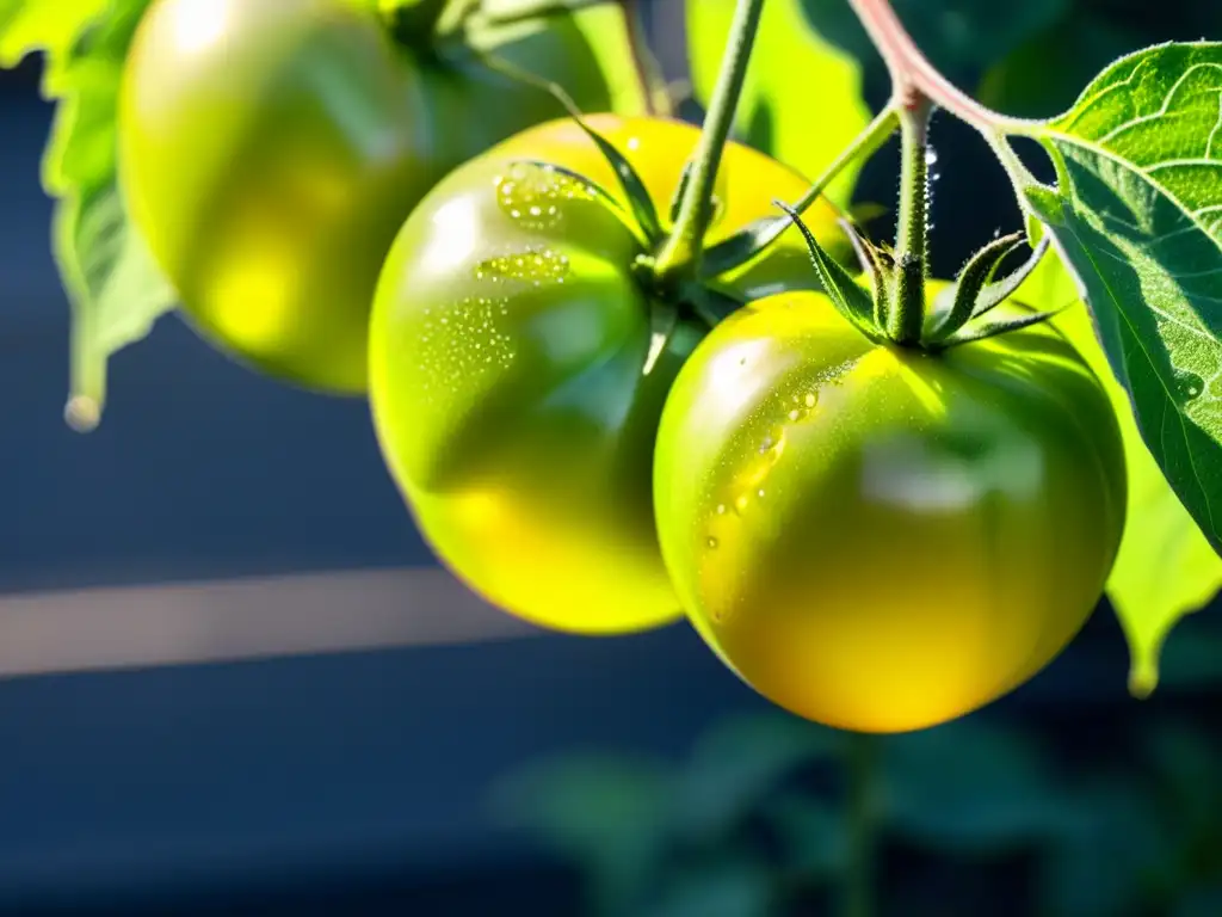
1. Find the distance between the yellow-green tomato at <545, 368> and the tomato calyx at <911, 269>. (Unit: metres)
around 0.059 m
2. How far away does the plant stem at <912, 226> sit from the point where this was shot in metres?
around 0.278 m
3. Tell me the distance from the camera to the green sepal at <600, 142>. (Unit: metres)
around 0.313 m
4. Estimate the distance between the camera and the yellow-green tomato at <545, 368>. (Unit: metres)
around 0.315 m
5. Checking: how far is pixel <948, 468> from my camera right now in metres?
around 0.280 m
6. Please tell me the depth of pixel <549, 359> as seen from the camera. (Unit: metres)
around 0.315 m
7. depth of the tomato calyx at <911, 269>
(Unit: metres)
around 0.278 m
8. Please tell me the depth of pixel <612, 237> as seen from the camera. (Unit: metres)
around 0.320 m
